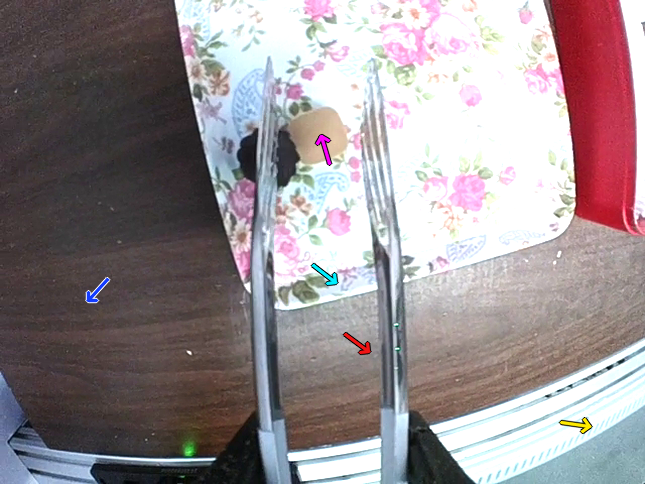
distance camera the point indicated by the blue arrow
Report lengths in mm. 183
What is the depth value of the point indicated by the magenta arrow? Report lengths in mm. 161
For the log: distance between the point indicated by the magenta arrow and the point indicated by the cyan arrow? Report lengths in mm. 78
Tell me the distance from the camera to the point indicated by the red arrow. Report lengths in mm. 213
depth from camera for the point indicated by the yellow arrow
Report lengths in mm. 277
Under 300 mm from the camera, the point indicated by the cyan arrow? Yes
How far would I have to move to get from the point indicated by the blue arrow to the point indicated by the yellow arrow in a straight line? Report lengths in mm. 496
